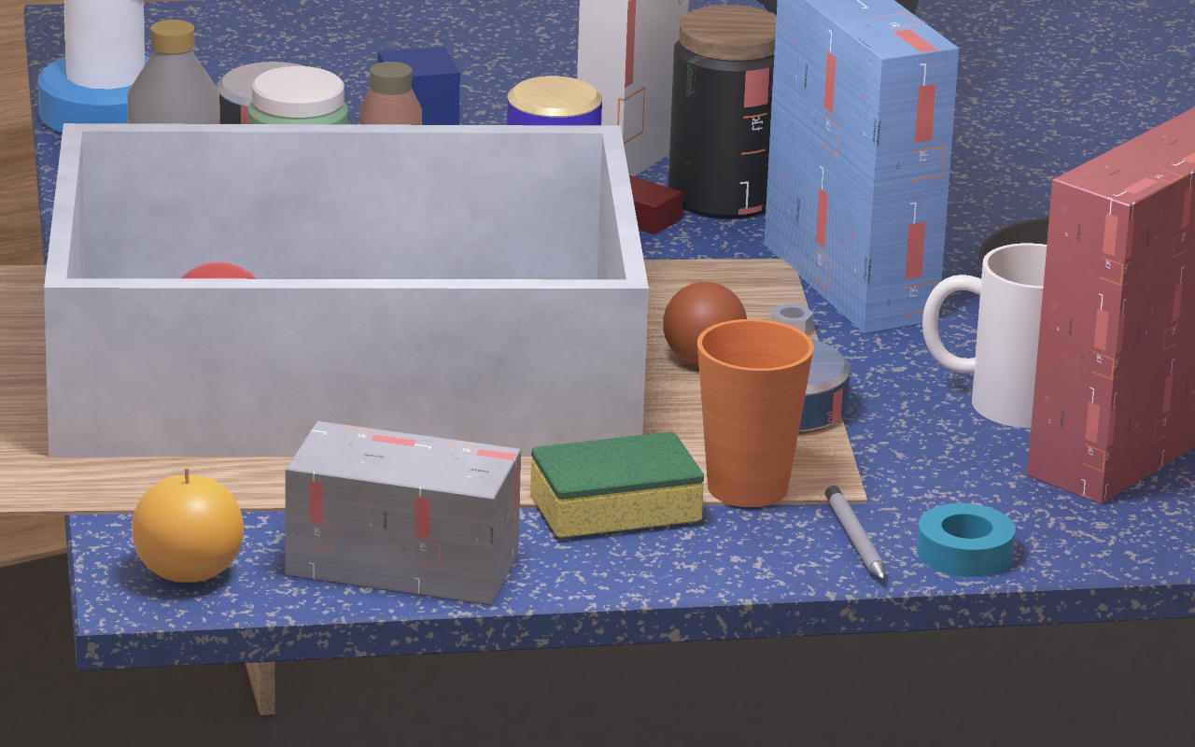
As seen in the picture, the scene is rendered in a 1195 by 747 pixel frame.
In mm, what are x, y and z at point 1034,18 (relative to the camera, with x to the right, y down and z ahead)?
(355, -288, 3487)

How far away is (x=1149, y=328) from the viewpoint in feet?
8.908

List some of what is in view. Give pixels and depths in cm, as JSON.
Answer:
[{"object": "ball", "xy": [697, 316], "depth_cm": 285.9}, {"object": "box", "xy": [402, 512], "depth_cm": 258.4}]

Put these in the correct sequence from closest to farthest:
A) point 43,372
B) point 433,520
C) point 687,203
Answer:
1. point 433,520
2. point 43,372
3. point 687,203

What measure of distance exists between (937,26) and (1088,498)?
805 mm

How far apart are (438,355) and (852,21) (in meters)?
0.402

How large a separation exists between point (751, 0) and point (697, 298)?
0.689 metres

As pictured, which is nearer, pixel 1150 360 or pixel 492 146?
pixel 1150 360

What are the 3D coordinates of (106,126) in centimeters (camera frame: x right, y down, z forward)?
(-33.4, -16.8, 292.2)

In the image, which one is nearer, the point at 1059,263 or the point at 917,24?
the point at 1059,263

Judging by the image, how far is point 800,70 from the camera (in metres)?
2.976

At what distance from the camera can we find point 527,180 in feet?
9.680

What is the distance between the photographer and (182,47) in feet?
9.741

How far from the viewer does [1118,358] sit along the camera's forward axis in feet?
8.846

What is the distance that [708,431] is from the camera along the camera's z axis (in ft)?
8.877

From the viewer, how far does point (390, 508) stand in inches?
101.77

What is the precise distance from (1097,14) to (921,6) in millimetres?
143

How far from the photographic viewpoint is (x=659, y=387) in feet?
9.393
